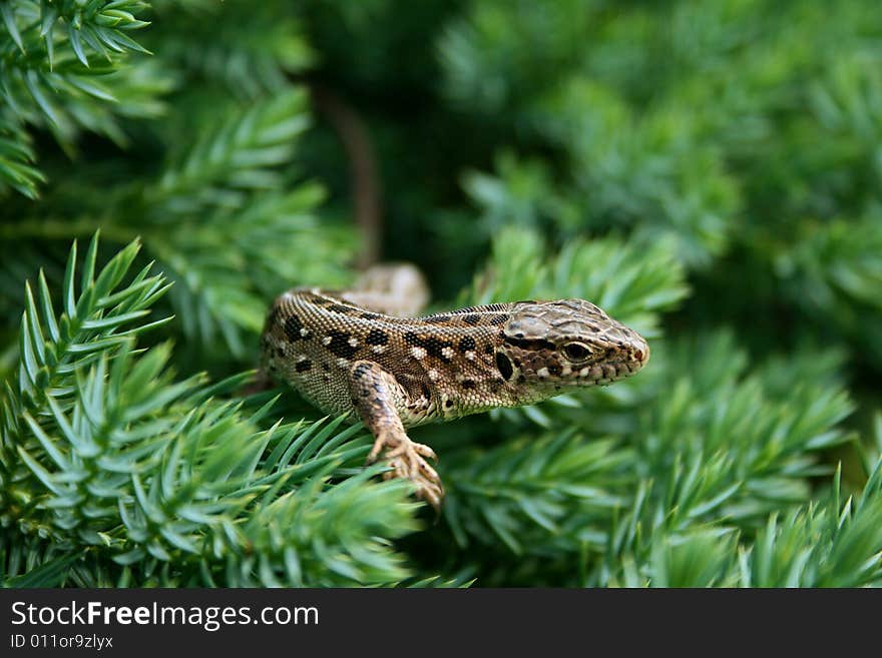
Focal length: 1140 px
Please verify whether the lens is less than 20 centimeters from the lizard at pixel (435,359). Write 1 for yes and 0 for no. 1
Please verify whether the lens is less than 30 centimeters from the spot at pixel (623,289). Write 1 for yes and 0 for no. 1
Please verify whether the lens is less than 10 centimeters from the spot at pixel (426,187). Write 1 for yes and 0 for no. 0
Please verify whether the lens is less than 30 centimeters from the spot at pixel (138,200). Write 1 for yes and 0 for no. 1
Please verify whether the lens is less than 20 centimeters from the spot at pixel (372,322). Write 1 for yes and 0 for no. 1
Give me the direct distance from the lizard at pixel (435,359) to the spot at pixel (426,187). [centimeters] Around 6.8 centimeters, point to point.
